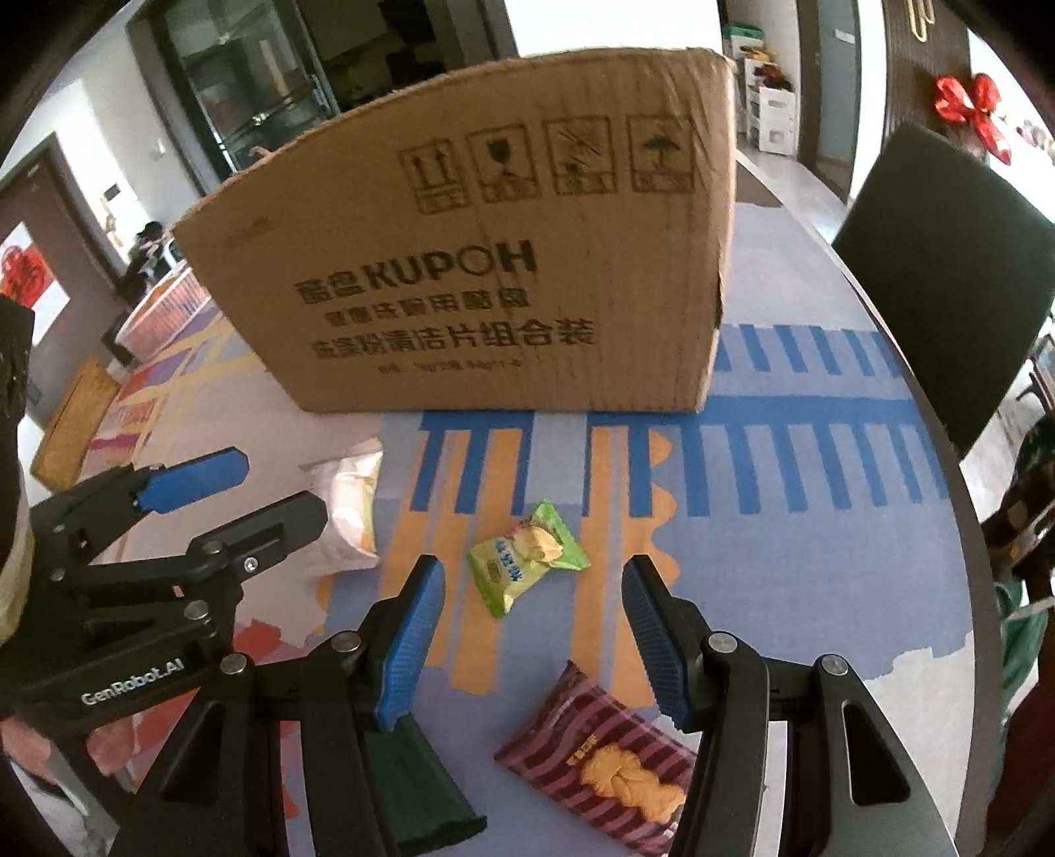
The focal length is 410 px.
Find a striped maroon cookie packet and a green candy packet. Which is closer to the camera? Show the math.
Striped maroon cookie packet: at (593, 771), depth ≈ 10.2 cm
Green candy packet: at (524, 553), depth ≈ 14.4 cm
Compare the depths: 10.2 < 14.4
Closer: striped maroon cookie packet
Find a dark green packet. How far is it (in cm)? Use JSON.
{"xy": [422, 791], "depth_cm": 10.4}
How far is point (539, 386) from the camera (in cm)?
17.5
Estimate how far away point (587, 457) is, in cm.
17.8
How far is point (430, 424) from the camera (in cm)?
20.7
